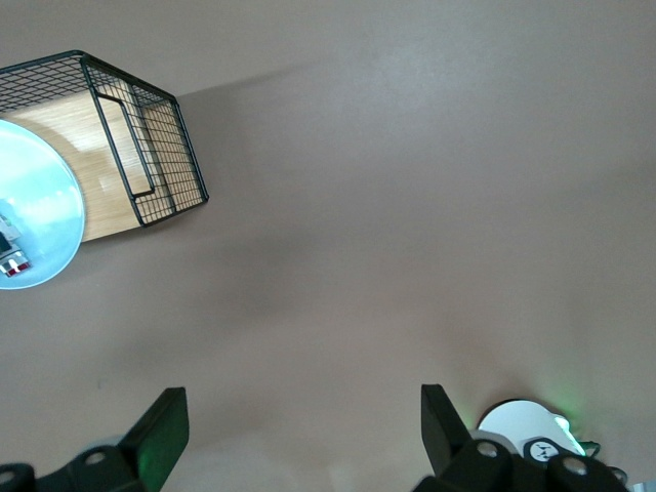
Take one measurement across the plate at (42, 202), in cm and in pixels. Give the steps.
Physical size ~ 15.6 cm
Edges: (42, 140), (42, 282)
Apparent size = 282 - 140 = 142 px
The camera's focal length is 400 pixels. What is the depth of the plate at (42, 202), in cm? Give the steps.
Depth = focal length * physical size / apparent size = 400 * 15.6 / 142 = 43.9 cm
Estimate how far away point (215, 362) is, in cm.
67.8
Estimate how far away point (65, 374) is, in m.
0.677
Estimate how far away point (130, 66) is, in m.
0.566
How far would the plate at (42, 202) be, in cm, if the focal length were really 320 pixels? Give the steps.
Depth = focal length * physical size / apparent size = 320 * 15.6 / 142 = 35.2 cm
